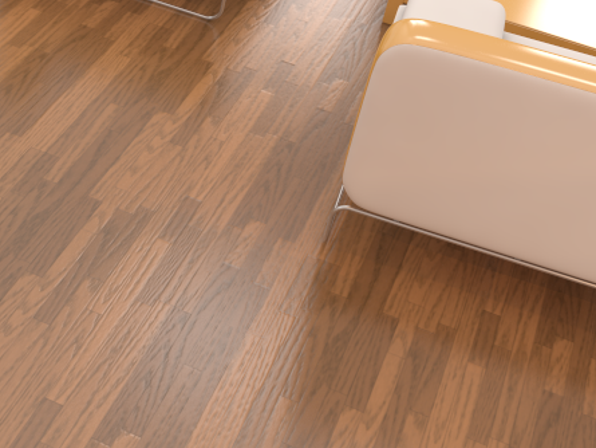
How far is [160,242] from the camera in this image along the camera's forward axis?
298 cm

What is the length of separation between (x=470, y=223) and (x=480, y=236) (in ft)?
0.14

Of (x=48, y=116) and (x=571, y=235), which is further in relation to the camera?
(x=48, y=116)

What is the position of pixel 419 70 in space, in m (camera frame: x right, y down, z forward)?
(0.27, -0.35, 2.70)

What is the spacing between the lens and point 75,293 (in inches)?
109

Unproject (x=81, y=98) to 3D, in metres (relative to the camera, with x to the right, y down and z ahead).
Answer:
(-0.62, -0.36, 3.38)

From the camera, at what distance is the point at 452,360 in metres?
2.89

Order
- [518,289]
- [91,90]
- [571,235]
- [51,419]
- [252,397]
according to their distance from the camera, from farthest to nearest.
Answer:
[91,90], [518,289], [571,235], [252,397], [51,419]

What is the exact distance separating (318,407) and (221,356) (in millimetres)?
242

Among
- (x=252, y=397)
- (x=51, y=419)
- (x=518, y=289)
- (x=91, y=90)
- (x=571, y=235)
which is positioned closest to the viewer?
(x=51, y=419)

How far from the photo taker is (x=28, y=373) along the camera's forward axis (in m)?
2.56

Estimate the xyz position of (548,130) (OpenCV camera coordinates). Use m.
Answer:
(0.55, -0.21, 2.72)

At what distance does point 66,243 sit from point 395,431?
35.3 inches

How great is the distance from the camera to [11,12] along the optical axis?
12.0 feet

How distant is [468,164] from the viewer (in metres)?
2.82

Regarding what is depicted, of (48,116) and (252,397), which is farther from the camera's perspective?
(48,116)

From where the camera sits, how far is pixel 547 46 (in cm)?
342

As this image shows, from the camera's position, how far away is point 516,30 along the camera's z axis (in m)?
3.95

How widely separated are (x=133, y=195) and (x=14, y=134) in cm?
39

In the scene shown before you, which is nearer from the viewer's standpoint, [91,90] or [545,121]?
[545,121]

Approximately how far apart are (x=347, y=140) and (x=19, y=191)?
100cm

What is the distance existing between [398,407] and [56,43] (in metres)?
1.59

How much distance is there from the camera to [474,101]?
107 inches
